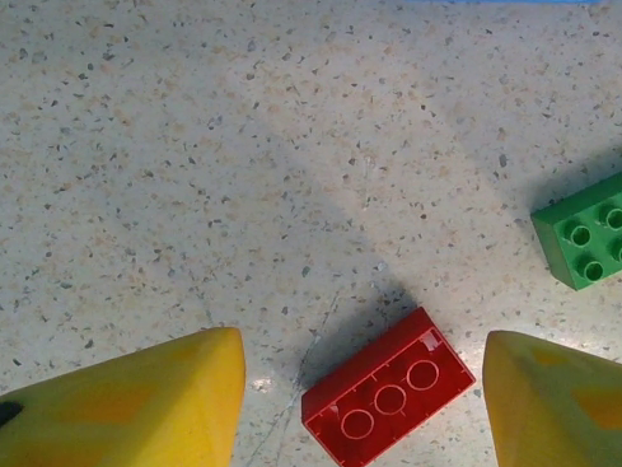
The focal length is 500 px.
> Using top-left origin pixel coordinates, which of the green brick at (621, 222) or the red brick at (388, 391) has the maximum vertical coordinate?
The red brick
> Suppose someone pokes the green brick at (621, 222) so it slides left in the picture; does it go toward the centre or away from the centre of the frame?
Toward the centre
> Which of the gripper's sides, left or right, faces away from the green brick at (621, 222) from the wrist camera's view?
Left
